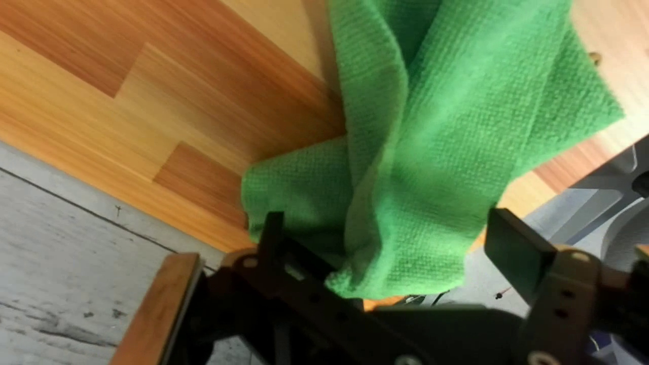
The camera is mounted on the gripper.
- Estimate depth: the spot at x=280, y=139. Roughly is fine.
- Looks like 7 in.
- How far does the camera sit from the spot at x=246, y=104? Roughly is fine.
- I'd estimate 6 in.
- The spot at x=409, y=168 — depth? Roughly is fine.
- Maybe 6 in.
- Is it the spot at x=24, y=69 or the spot at x=581, y=323 that's farther from the camera?
- The spot at x=24, y=69 is deeper.
- What's the distance from my viewpoint to the spot at x=363, y=156? Roughly is fine.
- Roughly 6 in from the viewpoint.
- What's the z-distance of the spot at x=177, y=78 from the camera? Roughly is fine.
- It's roughly 6 in from the lens.
